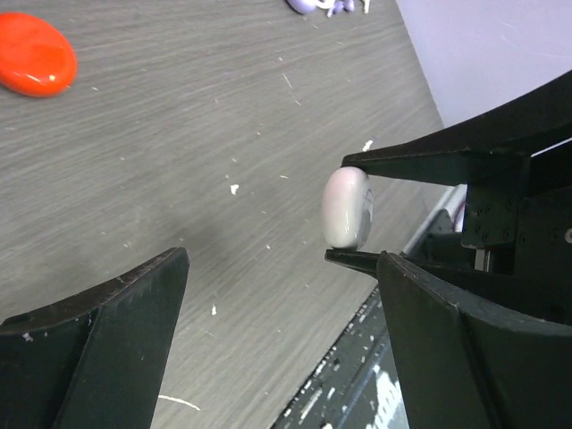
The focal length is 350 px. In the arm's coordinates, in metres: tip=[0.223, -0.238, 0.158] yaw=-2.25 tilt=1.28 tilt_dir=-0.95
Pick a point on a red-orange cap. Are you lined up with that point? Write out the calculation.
Red-orange cap: at (38, 62)
Where the gripper would land if lowered vertically: (152, 281)
Offset right in the image ≈ -0.094 m
Offset up in the image ≈ 0.122 m
Image right, in the arm's axes = (cos(yaw), sin(yaw)) = (cos(-2.25), sin(-2.25)) = (-0.628, -0.778)
Image up, in the arm's axes = (-sin(yaw), cos(yaw)) = (0.778, -0.628)
Move = offset right × image right + offset up × image up = -0.094 × (-0.628, -0.778) + 0.122 × (0.778, -0.628) = (0.154, -0.003) m
Target = tip + move = (0.223, -0.238) + (0.154, -0.003) = (0.377, -0.241) m
Length of the move = √(0.154² + (-0.003)²) = 0.154 m
Lined up (within 0.02 m)? 0.154 ≥ 0.02, so no
